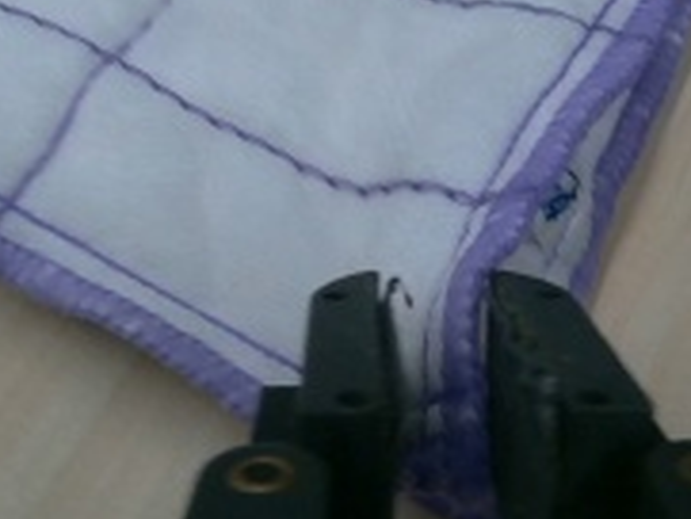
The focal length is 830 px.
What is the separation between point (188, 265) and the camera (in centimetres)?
13.3

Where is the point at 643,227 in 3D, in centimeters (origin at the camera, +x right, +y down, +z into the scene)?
(5.2, -0.6, 14.2)

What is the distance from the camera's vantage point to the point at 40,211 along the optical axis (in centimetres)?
14.2

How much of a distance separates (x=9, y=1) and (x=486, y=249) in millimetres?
107

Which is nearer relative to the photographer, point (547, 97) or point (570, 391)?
point (570, 391)

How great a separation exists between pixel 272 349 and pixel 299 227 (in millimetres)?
23

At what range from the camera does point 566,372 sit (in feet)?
0.258

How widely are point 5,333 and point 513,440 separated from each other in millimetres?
98

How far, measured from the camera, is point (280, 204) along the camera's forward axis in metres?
0.134

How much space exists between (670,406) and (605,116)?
0.168 feet

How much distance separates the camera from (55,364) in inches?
5.58

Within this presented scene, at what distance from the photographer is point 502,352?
91 millimetres

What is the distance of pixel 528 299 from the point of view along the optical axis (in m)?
0.095

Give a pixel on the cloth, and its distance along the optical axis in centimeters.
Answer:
[326,70], 15.4 centimeters

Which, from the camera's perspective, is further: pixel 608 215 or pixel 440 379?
pixel 608 215

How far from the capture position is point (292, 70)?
15.4cm

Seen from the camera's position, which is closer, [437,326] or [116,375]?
[437,326]

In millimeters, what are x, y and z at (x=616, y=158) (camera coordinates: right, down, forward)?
(48, -18, 145)
